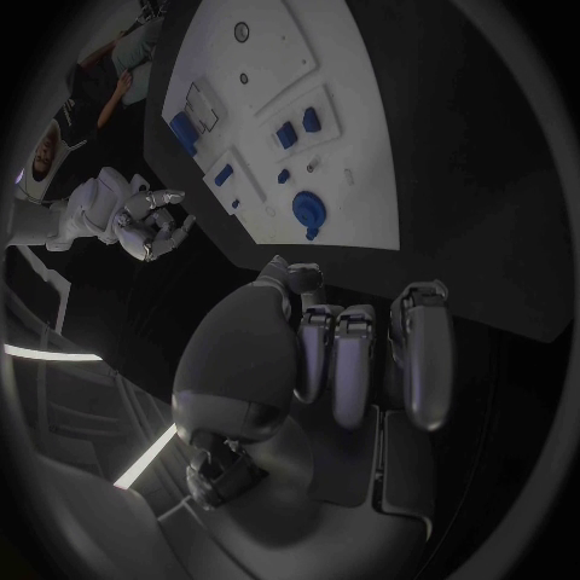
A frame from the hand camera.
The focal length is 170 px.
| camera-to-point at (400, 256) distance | 23.6 cm. |
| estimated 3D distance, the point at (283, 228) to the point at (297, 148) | 17.0 cm. |
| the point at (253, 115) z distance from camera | 17.0 cm. |
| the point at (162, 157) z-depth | 36.3 cm. |
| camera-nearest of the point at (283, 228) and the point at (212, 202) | The point at (283, 228). |
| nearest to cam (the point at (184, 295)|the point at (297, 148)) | The point at (297, 148). |
